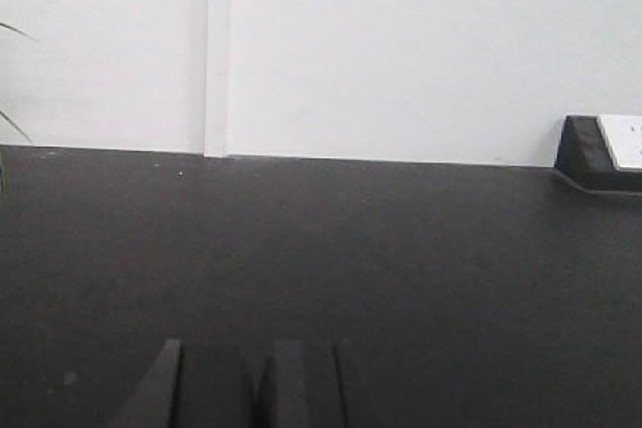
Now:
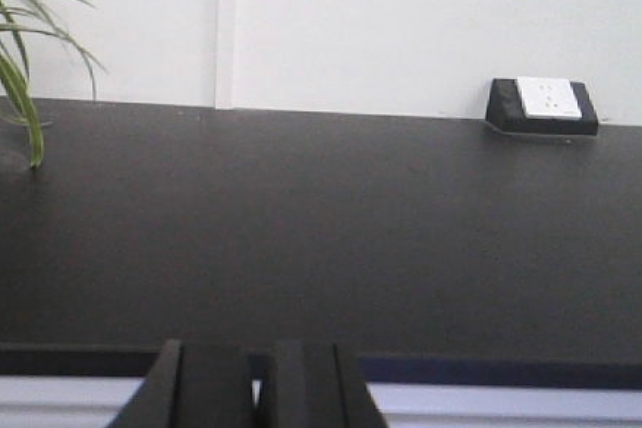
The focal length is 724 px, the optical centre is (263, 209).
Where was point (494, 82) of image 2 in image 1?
[568, 121]
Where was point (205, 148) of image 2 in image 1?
[186, 231]
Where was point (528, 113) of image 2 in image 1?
[619, 165]
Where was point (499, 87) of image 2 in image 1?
[575, 127]
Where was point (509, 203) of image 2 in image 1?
[641, 337]
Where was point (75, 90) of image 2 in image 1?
[22, 132]
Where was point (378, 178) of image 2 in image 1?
[436, 285]
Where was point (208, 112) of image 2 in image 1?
[195, 162]
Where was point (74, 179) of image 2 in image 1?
out of view
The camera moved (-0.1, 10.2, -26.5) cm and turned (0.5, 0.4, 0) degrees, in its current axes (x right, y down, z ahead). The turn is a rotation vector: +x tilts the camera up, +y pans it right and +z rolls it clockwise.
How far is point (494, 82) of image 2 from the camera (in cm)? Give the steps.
Match in image 1: (568, 121)
Lens distortion: small
Without the rotation = (568, 121) rotated by (-0.5, -0.4, 0) degrees = (562, 128)
Parallax in x = 562 - 494 = 68 px
Pixels from centre = 562 - 263 = 299 px
Depth = (focal length · move right - pixels from centre · move ahead) / parallax = (724 · (-0.1) - 299 · (-26.5)) / 68 = (-72.4 - (-7923.5)) / 68 = 7851.1 / 68 = 115.5 cm
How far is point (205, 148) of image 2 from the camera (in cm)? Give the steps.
Match in image 1: (186, 231)
Lens distortion: small
Without the rotation = (186, 231) rotated by (-0.5, -0.4, 0) degrees = (181, 237)
Parallax in y = 237 - 148 = 89 px
Pixels from centre = 237 - 209 = 28 px
Depth = (focal length · move down - pixels from centre · move ahead) / parallax = (724 · 10.2 - 28 · (-26.5)) / 89 = (7384.8 - (-742)) / 89 = 8126.8 / 89 = 91.3 cm
